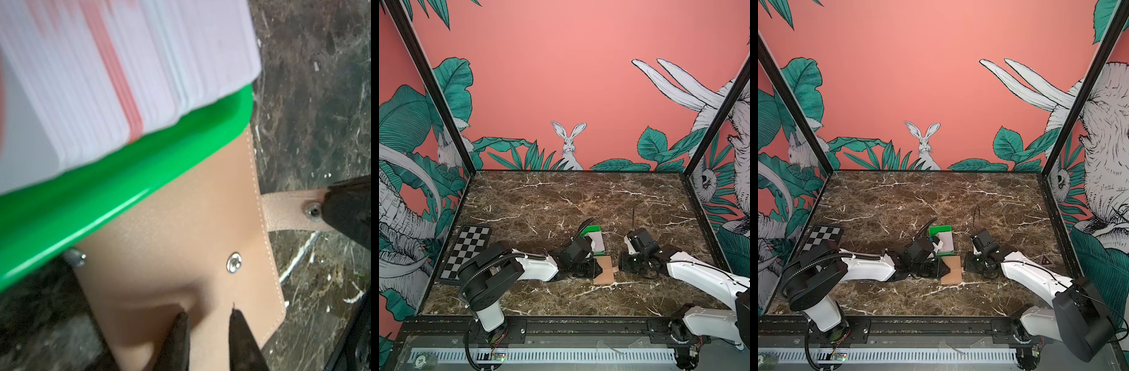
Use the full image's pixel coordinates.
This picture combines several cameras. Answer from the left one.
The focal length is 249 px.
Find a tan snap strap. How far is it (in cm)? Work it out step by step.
Location: (289, 213)
Opposite edges: (294, 190), (298, 230)
Apparent size = sqrt((298 - 294)**2 + (230 - 190)**2) = 40 px
Physical size ~ 1.8 cm
Depth = focal length * physical size / apparent size = 249 * 1.8 / 40 = 11.2 cm
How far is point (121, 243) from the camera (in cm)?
7.4
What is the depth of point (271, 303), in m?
0.123
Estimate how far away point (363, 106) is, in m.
0.239
